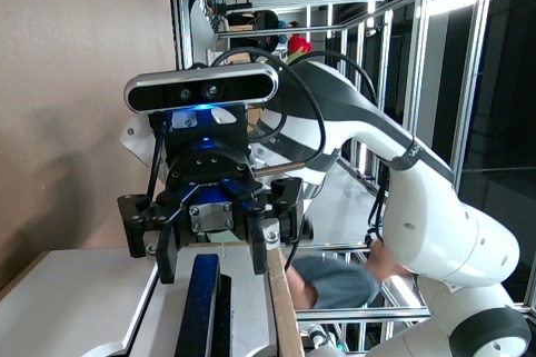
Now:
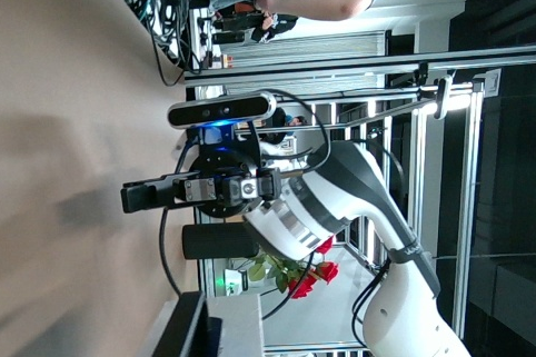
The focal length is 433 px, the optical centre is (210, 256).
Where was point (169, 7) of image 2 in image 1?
out of view
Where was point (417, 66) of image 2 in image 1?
out of view
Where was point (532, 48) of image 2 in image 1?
out of view
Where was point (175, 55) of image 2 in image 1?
out of view
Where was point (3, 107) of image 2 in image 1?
out of view
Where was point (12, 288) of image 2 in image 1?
out of view
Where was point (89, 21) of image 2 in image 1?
out of view
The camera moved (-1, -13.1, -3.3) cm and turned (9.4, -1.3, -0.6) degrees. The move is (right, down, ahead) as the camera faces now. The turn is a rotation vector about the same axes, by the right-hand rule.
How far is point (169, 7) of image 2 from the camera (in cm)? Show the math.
In image 1: out of view, so can't triangulate
Depth ≈ 107.1 cm
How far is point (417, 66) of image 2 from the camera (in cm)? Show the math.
In image 1: out of view, so can't triangulate
Depth ≈ 124.5 cm
